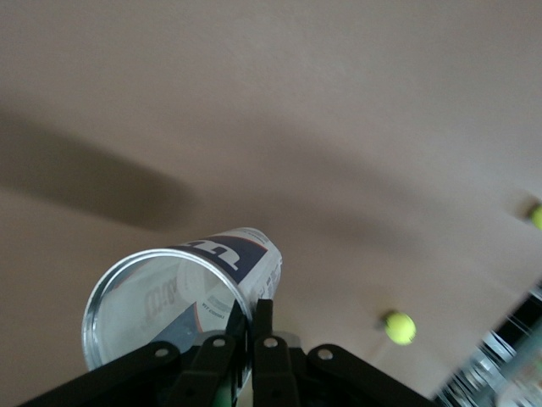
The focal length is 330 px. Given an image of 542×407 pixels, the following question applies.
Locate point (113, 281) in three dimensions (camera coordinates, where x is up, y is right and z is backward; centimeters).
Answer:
(-3.9, -8.3, -17.0)

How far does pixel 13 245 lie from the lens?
14.47 inches

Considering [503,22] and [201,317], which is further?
[503,22]

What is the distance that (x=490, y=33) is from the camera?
49.0 cm

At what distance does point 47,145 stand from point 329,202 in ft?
1.25

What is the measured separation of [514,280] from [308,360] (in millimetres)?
1167

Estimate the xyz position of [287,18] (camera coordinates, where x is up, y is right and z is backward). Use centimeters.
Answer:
(21.1, 1.6, -36.5)

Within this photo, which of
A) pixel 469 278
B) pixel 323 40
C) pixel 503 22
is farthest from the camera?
pixel 469 278

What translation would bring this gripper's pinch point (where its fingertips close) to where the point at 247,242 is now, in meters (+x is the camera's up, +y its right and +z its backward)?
(0.040, -0.006, -0.042)

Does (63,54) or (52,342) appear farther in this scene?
(52,342)

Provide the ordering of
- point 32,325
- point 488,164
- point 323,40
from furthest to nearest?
point 488,164 > point 32,325 > point 323,40

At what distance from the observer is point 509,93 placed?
57.2cm

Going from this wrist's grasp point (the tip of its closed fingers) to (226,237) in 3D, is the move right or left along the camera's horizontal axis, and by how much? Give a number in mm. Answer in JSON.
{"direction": "left", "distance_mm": 19}

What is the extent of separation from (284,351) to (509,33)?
0.62 m

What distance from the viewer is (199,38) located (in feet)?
1.12

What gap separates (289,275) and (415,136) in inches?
12.35

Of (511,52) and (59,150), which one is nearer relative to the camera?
(59,150)

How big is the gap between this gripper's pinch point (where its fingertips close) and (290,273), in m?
0.42

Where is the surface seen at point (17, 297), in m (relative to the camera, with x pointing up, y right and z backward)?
(-0.110, -0.314, -0.399)

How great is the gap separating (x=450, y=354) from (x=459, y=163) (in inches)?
31.69

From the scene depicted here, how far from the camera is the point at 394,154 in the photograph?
535 mm

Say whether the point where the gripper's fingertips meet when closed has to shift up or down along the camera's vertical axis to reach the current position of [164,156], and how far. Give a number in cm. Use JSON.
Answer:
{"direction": "up", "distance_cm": 12.2}

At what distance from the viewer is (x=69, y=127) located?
333 mm

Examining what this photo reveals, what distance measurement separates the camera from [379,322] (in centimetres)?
79.4

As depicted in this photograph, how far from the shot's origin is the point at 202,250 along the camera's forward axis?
0.16 metres

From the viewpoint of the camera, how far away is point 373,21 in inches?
16.02

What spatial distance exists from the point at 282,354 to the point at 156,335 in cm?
11.7
